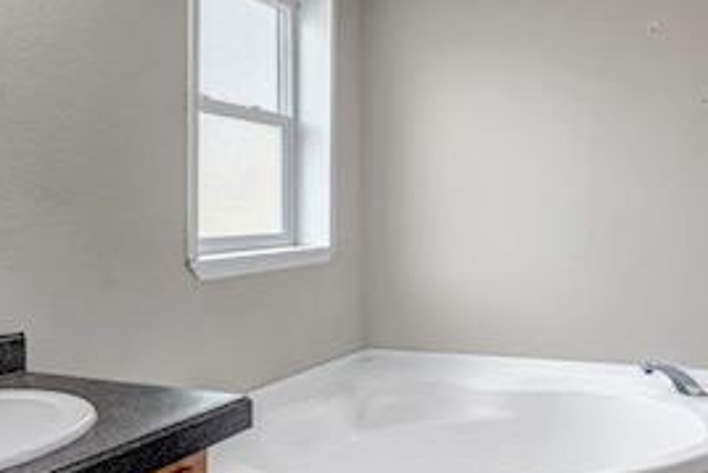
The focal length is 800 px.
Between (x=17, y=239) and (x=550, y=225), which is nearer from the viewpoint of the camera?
(x=17, y=239)

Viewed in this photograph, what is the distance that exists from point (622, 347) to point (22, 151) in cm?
220

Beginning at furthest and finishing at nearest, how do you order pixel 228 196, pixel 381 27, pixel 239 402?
pixel 381 27 → pixel 228 196 → pixel 239 402

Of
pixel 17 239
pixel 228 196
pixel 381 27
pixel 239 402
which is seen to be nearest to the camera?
pixel 239 402

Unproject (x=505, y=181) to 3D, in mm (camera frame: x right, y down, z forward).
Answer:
(618, -223, 3188)

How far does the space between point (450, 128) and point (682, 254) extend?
3.42 feet

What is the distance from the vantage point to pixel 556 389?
2893 millimetres

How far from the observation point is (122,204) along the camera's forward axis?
2.10 m

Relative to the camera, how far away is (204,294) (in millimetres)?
2434

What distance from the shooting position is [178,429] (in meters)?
1.33

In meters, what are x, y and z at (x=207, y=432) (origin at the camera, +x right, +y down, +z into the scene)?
(-0.24, 0.33, 1.39)

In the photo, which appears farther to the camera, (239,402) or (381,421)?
(381,421)

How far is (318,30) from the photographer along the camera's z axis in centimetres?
316

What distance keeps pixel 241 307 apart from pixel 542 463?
1.21m

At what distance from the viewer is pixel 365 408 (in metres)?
2.95

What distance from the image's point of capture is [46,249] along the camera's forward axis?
188 centimetres

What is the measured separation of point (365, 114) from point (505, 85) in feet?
2.05

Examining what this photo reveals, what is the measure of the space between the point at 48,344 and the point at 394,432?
141 cm

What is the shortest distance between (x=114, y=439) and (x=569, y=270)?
2203 millimetres

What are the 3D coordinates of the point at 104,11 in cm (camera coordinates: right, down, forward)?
(-61, -55, 202)

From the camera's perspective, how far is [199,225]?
2558 millimetres

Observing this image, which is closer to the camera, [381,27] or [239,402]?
[239,402]

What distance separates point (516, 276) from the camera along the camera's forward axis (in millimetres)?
3180
